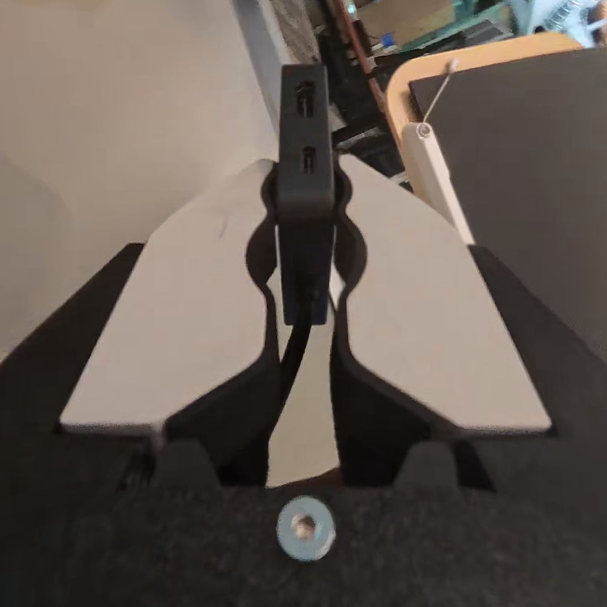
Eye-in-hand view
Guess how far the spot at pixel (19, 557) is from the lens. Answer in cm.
5.4 centimetres
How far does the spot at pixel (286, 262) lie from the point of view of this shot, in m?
0.115 metres
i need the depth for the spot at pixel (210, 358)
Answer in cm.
7.5 centimetres
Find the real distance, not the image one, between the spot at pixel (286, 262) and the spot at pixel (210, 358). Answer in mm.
45 millimetres
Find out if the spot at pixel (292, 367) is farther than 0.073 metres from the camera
Yes
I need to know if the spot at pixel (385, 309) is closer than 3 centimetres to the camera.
No
